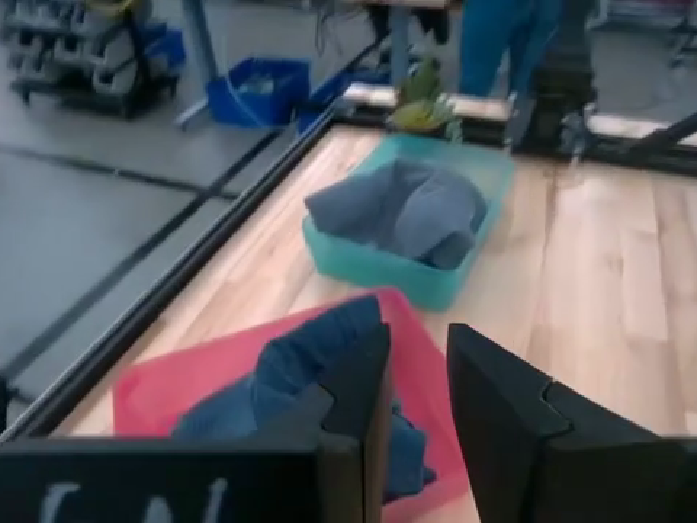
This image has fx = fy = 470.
gripper tip distance to the blue hat at (280, 385):
9.8 inches.
